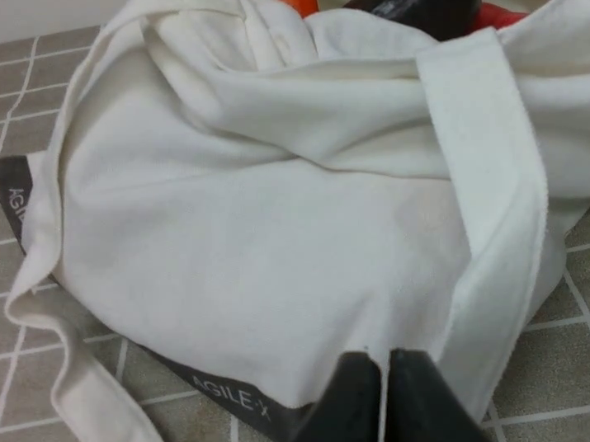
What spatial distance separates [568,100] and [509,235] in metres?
0.07

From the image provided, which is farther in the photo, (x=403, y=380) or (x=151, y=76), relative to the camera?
(x=151, y=76)

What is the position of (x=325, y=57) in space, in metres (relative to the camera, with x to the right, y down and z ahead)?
(0.011, -0.057, 0.259)

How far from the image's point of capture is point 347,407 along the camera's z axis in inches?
3.73

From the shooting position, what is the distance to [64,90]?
50.0cm

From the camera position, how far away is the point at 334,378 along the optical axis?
0.10m

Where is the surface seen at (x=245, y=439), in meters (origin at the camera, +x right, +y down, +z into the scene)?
(-0.018, 0.079, 0.273)

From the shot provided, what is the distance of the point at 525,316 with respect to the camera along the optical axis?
0.20 meters

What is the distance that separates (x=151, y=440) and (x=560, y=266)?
6.82 inches

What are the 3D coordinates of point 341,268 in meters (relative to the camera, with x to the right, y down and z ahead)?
(0.015, 0.016, 0.242)

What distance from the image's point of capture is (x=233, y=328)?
0.25m

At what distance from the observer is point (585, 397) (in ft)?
0.85

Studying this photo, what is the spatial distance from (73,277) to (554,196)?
18.5 cm

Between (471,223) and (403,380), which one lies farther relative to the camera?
(471,223)

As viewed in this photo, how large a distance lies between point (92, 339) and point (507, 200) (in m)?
0.19

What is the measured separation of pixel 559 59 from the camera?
239mm

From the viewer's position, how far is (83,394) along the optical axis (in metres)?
0.30

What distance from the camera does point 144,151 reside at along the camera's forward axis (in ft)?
0.89

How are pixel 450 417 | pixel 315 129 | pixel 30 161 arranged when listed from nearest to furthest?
pixel 450 417, pixel 315 129, pixel 30 161

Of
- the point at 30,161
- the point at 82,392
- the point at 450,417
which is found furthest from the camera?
the point at 30,161

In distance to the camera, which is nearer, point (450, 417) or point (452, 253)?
point (450, 417)

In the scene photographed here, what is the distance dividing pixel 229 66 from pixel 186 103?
0.02 meters

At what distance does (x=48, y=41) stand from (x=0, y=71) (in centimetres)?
4.4
